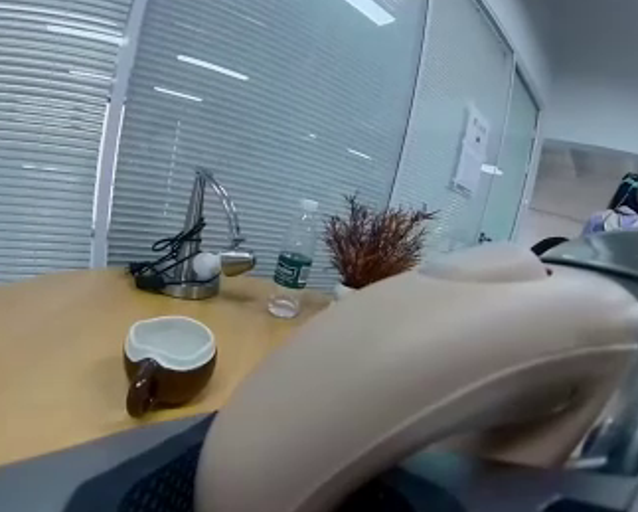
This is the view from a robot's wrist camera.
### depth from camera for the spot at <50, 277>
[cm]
42.9cm

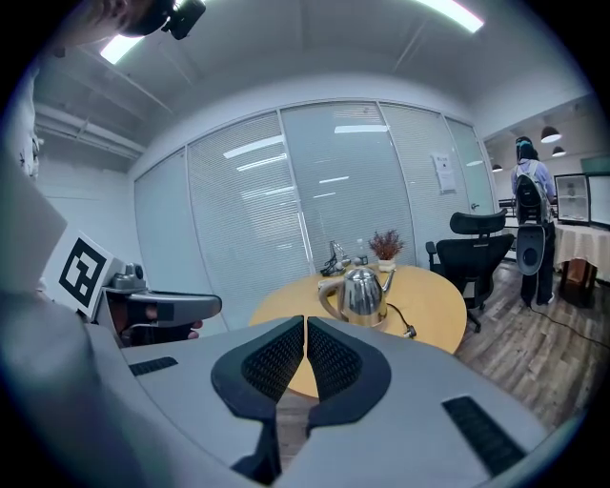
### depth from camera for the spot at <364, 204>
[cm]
124.1cm

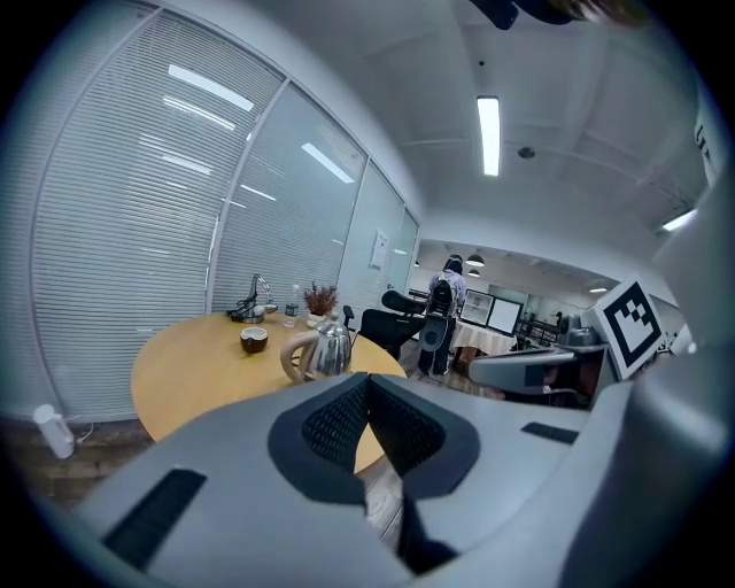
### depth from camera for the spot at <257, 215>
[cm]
92.3cm

